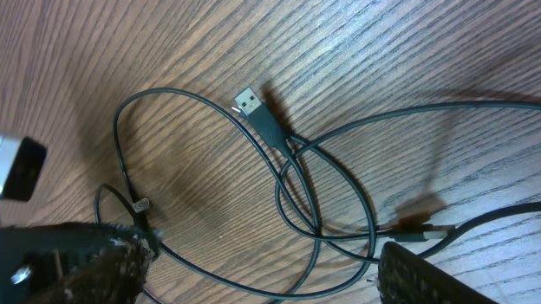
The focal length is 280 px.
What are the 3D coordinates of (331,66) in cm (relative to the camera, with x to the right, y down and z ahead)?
(3.5, -5.0, 16.3)

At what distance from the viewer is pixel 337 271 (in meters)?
0.209

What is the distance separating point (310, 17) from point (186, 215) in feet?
0.628

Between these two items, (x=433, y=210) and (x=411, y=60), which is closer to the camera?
(x=411, y=60)

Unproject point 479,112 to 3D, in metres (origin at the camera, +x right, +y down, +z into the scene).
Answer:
(0.105, -0.020, 0.142)

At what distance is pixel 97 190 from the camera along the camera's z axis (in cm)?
29.9

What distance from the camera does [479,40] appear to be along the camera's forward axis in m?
0.133

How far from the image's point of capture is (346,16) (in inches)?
5.98

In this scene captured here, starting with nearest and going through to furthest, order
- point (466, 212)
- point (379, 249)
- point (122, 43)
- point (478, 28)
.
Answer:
point (478, 28) → point (466, 212) → point (379, 249) → point (122, 43)

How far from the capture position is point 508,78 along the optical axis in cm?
13.3

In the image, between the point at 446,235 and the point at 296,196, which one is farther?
the point at 296,196

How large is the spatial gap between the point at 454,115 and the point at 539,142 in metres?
0.038

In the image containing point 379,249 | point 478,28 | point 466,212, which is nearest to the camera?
point 478,28

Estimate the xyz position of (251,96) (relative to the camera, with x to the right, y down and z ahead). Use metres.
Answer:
(-0.011, -0.032, 0.164)

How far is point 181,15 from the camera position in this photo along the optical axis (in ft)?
0.624

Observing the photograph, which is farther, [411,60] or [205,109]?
[205,109]

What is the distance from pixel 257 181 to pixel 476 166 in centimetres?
13.5

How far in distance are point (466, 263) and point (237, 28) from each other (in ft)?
0.661

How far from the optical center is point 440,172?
6.24 inches

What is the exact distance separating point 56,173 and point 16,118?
0.257ft

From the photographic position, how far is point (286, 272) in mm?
229

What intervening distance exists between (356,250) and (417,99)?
0.358ft

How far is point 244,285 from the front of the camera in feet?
0.834
